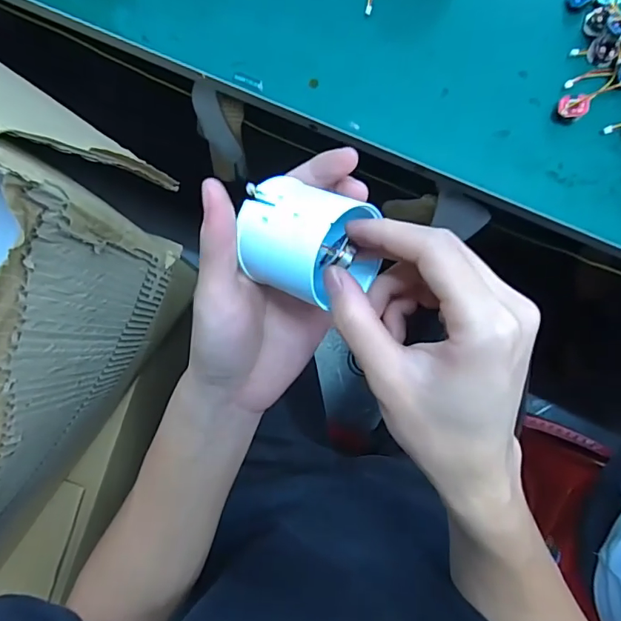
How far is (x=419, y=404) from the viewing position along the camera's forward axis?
0.666 ft

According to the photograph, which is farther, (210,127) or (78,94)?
(78,94)

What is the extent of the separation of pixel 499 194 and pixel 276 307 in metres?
0.213

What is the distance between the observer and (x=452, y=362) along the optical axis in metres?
0.192

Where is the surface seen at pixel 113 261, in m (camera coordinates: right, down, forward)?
(-0.144, -0.035, 0.342)

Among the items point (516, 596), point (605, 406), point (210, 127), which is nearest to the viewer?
point (516, 596)

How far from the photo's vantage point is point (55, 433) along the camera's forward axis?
1.281 feet

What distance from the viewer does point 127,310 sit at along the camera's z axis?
0.409 m

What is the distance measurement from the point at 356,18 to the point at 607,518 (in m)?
0.576

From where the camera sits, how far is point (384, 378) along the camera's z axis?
0.207m

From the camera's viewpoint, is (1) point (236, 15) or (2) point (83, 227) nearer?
(2) point (83, 227)

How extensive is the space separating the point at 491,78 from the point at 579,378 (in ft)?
2.742

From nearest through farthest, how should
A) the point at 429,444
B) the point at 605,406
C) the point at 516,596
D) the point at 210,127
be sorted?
1. the point at 429,444
2. the point at 516,596
3. the point at 210,127
4. the point at 605,406

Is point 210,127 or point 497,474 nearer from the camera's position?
point 497,474

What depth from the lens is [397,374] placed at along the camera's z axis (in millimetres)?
205

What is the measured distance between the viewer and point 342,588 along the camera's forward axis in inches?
12.76

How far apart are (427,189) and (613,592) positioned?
477 mm

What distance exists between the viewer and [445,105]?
373mm

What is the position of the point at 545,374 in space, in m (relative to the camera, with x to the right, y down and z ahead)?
(0.526, 0.147, 1.092)

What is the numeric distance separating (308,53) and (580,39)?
20.6cm

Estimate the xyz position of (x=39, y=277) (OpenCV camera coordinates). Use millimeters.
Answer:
(-153, -18, 264)

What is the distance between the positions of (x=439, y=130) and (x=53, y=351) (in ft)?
1.061

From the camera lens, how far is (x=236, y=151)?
1.799 feet
